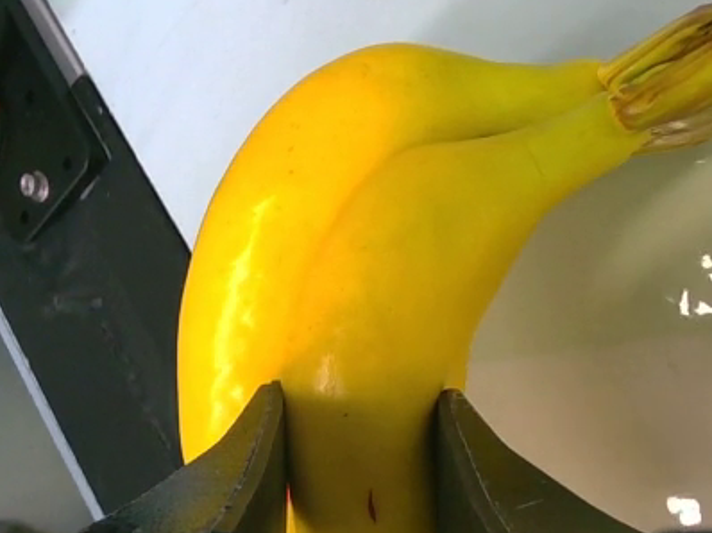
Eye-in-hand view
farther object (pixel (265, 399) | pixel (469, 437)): pixel (265, 399)
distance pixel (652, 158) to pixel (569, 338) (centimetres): 5.9
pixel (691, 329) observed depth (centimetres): 20.0
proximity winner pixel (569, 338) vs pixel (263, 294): pixel (263, 294)
